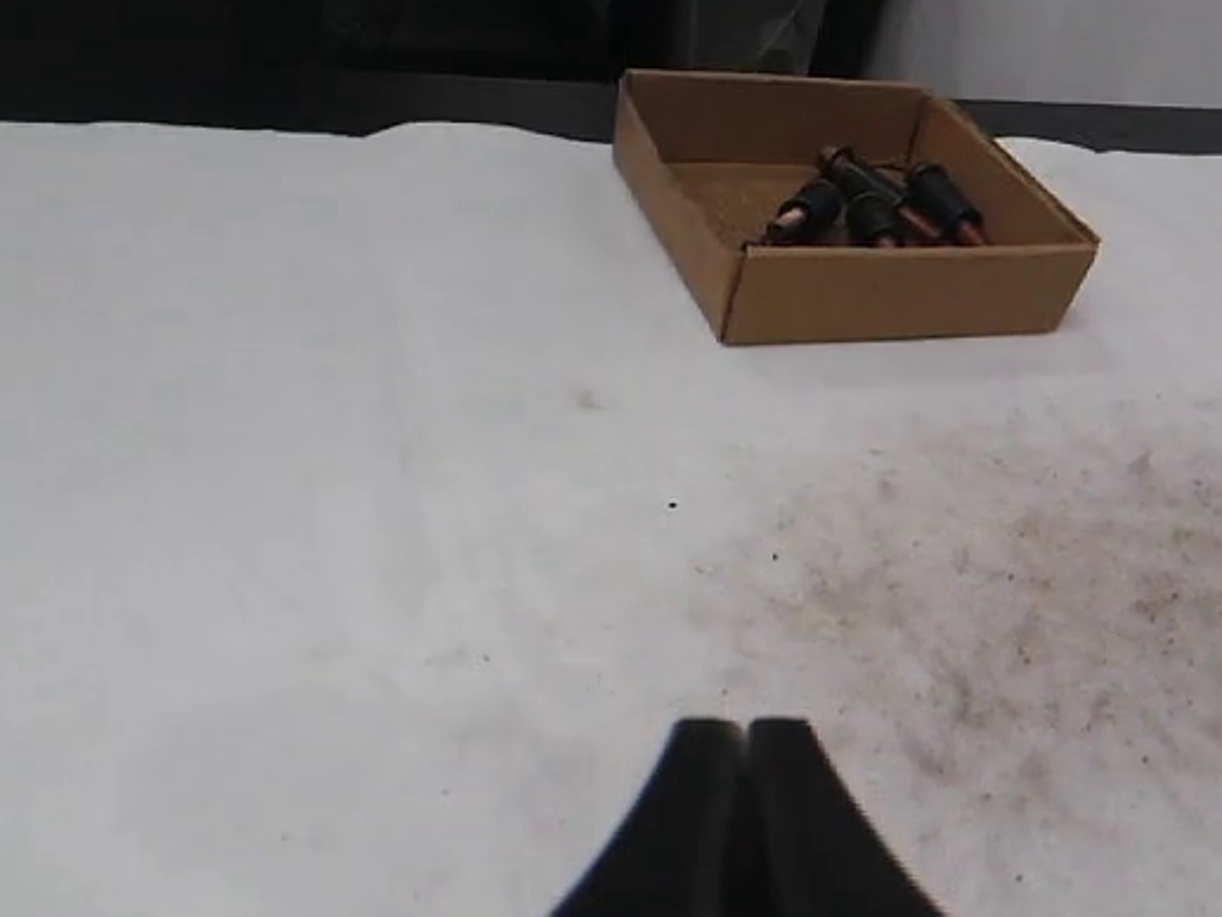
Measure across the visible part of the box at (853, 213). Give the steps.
Actual span ≈ 18.0 cm
Opposite edges: (641, 206), (1082, 222)
Span in the image = √((1082 - 641)² + (222 - 206)²) = 441 px
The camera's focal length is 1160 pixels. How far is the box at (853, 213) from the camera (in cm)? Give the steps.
Distance = focal length × actual span / span in the image = 1160 × 18.0 / 441 = 47.3 cm
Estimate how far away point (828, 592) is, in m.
0.336
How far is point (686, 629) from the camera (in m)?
0.314
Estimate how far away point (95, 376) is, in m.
0.345
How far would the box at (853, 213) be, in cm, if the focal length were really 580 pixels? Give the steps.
Distance = focal length × actual span / span in the image = 580 × 18.0 / 441 = 23.7 cm
